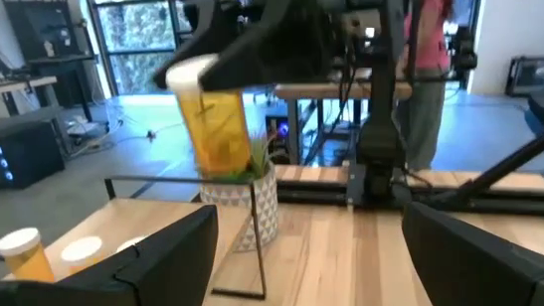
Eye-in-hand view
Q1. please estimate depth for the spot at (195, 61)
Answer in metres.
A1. 0.194 metres

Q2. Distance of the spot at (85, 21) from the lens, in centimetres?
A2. 372.7 centimetres

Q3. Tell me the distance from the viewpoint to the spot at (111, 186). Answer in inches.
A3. 17.1 inches

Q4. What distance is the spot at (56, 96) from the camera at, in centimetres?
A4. 336.3 centimetres

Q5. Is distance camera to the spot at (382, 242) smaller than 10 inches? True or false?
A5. false

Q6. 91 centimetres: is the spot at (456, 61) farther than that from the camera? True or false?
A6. true

